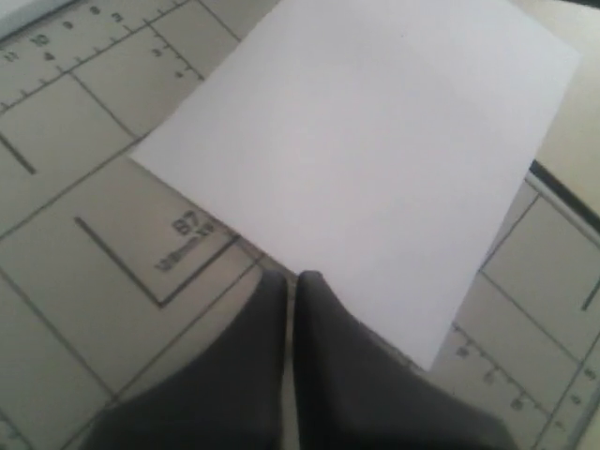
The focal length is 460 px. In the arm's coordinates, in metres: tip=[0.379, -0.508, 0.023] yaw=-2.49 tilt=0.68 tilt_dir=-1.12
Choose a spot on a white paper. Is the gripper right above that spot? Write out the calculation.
White paper: at (375, 141)
Spot straight below the gripper: (299, 328)
Error right in the picture ≈ 0.026 m
Error up in the picture ≈ 0.061 m
Picture right, in the arm's axes = (cos(yaw), sin(yaw)) = (cos(-2.49), sin(-2.49)) = (-0.795, -0.606)
Picture up, in the arm's axes = (-sin(yaw), cos(yaw)) = (0.606, -0.795)
Move = error right × picture right + error up × picture up = 0.026 × (-0.795, -0.606) + 0.061 × (0.606, -0.795) = (0.016, -0.064) m
New position = tip + move = (0.379, -0.508) + (0.016, -0.064) = (0.395, -0.572) m
Distance to move = √(0.016² + (-0.064)²) = 0.066 m
Lined up (within 0.02 m)? 0.066 ≥ 0.02, so no
